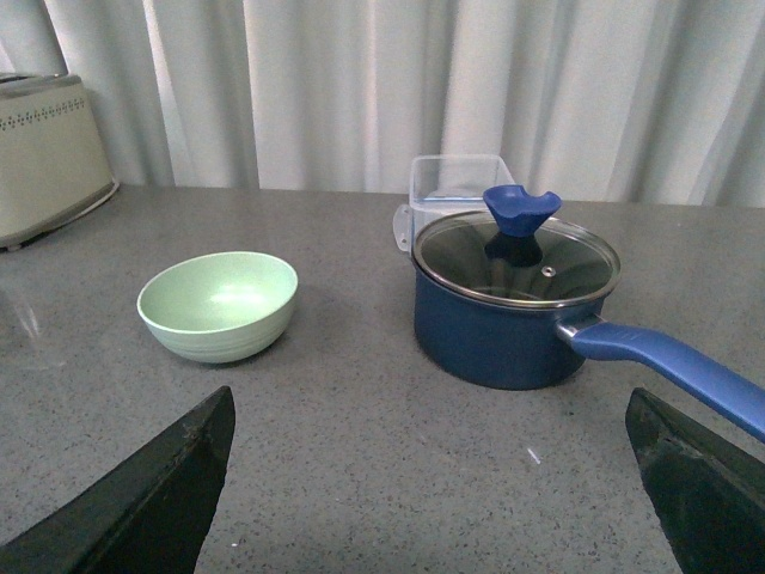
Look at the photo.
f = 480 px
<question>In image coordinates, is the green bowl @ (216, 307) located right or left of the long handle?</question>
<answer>left</answer>
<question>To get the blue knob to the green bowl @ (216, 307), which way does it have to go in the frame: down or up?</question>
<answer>down</answer>
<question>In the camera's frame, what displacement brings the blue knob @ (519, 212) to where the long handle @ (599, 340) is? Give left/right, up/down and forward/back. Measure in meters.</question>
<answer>right by 0.035 metres, down by 0.092 metres and back by 0.058 metres</answer>
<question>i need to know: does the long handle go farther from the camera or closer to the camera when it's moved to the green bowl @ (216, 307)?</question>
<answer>farther</answer>
